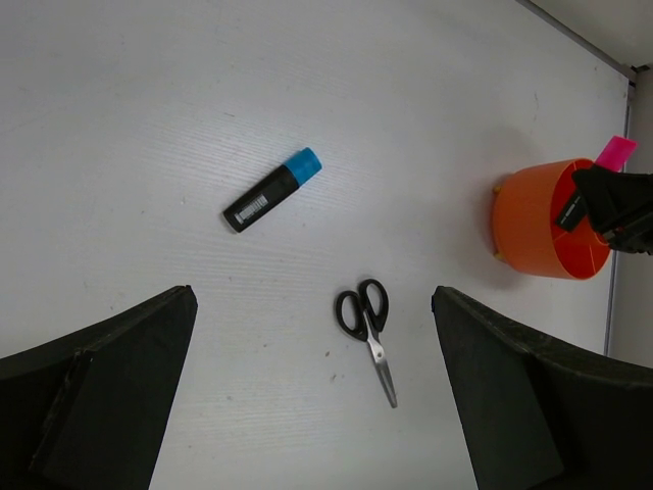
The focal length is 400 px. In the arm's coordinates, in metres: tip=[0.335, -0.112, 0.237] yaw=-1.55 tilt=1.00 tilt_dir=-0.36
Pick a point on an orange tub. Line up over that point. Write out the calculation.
Orange tub: at (532, 198)
Going straight down, the gripper lands at: (193, 272)
Gap right in the image ≈ 0.372 m
Gap up in the image ≈ 0.079 m
Image right, in the arm's axes = (cos(yaw), sin(yaw)) = (cos(-1.55), sin(-1.55)) = (0.021, -1.000)
Image up, in the arm's axes = (-sin(yaw), cos(yaw)) = (1.000, 0.021)
Move = gap right · image right + gap up · image up = 0.372 · (0.021, -1.000) + 0.079 · (1.000, 0.021) = (0.087, -0.370) m
New position = tip + move = (0.335, -0.112) + (0.087, -0.370) = (0.422, -0.482) m
Length of the move = √(0.087² + (-0.370)²) = 0.380 m
Lined up before moving (within 0.02 m)? 0.380 ≥ 0.02, so no
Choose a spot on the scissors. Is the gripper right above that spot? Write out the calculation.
Scissors: at (370, 322)
Going straight down, the gripper lands at: (193, 272)
Gap right in the image ≈ 0.187 m
Gap up in the image ≈ -0.059 m
Image right, in the arm's axes = (cos(yaw), sin(yaw)) = (cos(-1.55), sin(-1.55)) = (0.021, -1.000)
Image up, in the arm's axes = (-sin(yaw), cos(yaw)) = (1.000, 0.021)
Move = gap right · image right + gap up · image up = 0.187 · (0.021, -1.000) + (-0.059) · (1.000, 0.021) = (-0.055, -0.188) m
New position = tip + move = (0.335, -0.112) + (-0.055, -0.188) = (0.280, -0.300) m
Length of the move = √((-0.055)² + (-0.188)²) = 0.196 m
Lined up (within 0.02 m)? 0.196 ≥ 0.02, so no
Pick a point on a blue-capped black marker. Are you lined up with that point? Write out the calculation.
Blue-capped black marker: at (291, 176)
Going straight down, the gripper lands at: (193, 272)
Gap right in the image ≈ 0.086 m
Gap up in the image ≈ 0.088 m
Image right, in the arm's axes = (cos(yaw), sin(yaw)) = (cos(-1.55), sin(-1.55)) = (0.021, -1.000)
Image up, in the arm's axes = (-sin(yaw), cos(yaw)) = (1.000, 0.021)
Move = gap right · image right + gap up · image up = 0.086 · (0.021, -1.000) + 0.088 · (1.000, 0.021) = (0.090, -0.084) m
New position = tip + move = (0.335, -0.112) + (0.090, -0.084) = (0.425, -0.196) m
Length of the move = √(0.090² + (-0.084)²) = 0.123 m
Lined up (within 0.02 m)? 0.123 ≥ 0.02, so no
